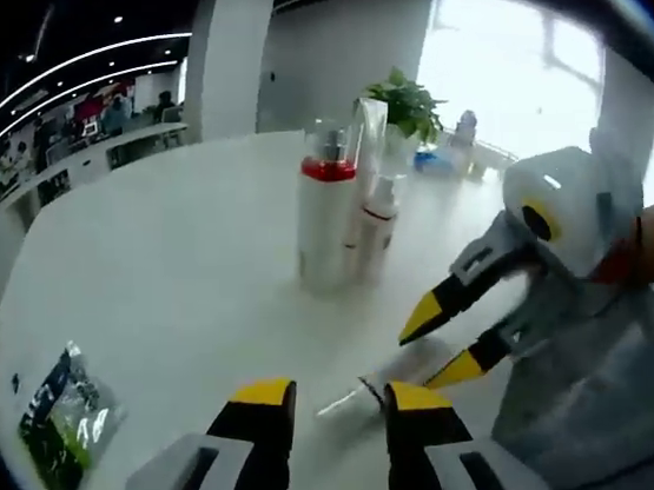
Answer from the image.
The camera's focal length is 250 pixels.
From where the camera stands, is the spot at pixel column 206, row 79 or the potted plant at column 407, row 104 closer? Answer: Looks like the potted plant at column 407, row 104.
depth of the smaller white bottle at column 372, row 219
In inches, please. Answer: It's 9.2in away.
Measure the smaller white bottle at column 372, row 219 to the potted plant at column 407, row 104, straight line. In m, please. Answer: Best guess: 0.847m.
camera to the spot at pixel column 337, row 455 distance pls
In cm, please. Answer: Roughly 12.3cm from the viewpoint.
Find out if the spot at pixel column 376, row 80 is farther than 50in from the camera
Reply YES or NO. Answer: YES
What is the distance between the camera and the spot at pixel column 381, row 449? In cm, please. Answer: Depth: 12.7cm.
